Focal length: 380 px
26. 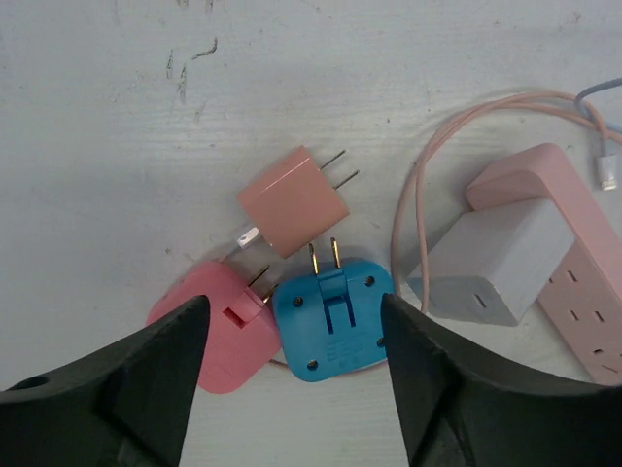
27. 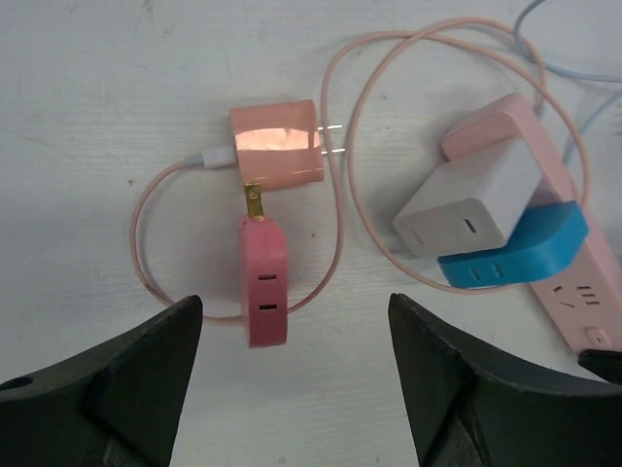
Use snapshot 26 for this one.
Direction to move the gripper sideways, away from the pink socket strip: left.
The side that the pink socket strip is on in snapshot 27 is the right.
